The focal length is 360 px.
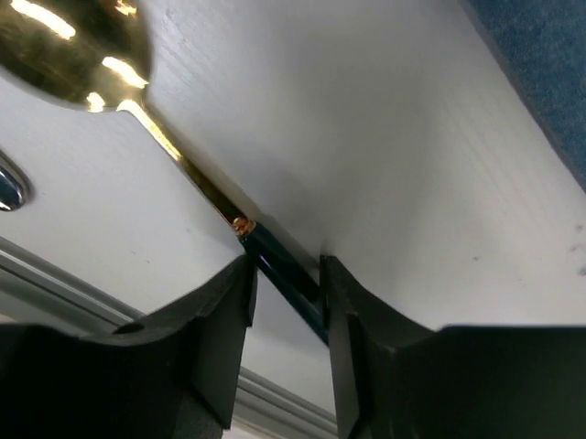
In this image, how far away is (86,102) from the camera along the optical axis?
0.353 feet

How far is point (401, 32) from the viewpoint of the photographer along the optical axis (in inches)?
3.68

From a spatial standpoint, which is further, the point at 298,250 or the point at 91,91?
the point at 298,250

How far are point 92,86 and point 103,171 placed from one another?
31mm

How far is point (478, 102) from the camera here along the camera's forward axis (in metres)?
0.10

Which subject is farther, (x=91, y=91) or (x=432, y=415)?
(x=91, y=91)

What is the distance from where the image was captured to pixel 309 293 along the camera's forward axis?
153mm

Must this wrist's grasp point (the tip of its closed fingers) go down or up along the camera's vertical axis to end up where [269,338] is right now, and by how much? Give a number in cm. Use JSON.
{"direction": "down", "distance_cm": 4.3}

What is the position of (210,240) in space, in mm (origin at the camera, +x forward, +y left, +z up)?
(142, 36, -10)

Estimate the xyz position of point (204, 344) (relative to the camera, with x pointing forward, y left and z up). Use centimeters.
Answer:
(8.0, 2.2, -2.9)

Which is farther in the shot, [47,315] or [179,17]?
[47,315]

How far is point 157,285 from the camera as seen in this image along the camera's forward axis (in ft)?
0.53

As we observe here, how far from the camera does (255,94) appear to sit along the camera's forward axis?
10.5cm

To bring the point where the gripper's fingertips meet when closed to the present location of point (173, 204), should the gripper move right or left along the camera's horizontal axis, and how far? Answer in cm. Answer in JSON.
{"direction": "left", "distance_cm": 4.1}

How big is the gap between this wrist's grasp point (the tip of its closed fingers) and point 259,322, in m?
0.04

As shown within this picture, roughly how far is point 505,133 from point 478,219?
0.113 feet

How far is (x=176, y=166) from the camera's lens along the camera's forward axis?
0.12 metres

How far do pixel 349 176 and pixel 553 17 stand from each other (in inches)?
2.62

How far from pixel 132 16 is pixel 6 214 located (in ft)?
0.32

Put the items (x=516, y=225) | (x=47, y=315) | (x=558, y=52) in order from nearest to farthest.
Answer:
(x=558, y=52) < (x=516, y=225) < (x=47, y=315)

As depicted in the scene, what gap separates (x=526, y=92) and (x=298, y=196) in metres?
0.07

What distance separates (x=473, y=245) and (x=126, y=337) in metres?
0.12

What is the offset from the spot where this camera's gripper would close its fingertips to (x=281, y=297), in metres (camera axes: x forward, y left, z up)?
(0.013, 0.003, -0.017)

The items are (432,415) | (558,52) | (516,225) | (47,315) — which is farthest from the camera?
(47,315)

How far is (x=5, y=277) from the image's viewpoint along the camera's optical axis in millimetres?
158

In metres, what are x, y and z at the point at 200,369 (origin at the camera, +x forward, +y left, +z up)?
(0.077, 0.022, -0.033)

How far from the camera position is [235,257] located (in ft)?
0.48
